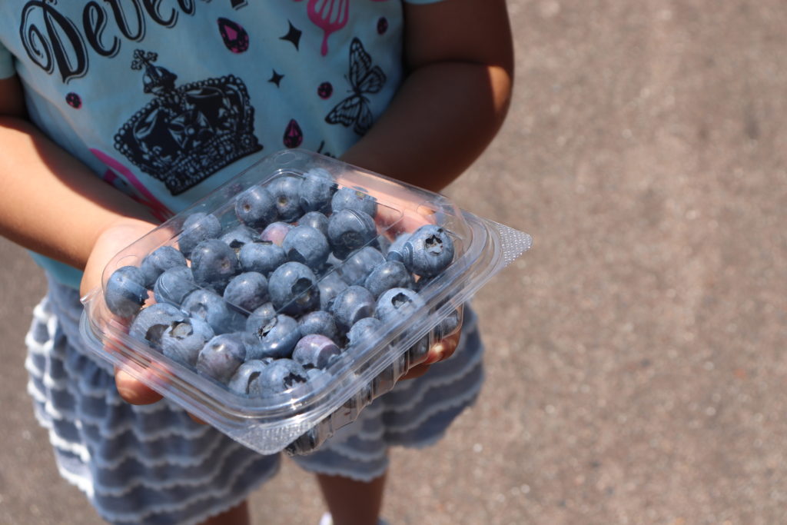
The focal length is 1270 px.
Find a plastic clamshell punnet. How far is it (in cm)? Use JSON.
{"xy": [357, 357], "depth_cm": 42.0}
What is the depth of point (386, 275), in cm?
43.1
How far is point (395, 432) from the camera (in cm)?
63.4
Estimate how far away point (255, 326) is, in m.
0.425
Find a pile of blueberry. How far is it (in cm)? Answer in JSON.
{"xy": [277, 285], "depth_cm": 42.7}
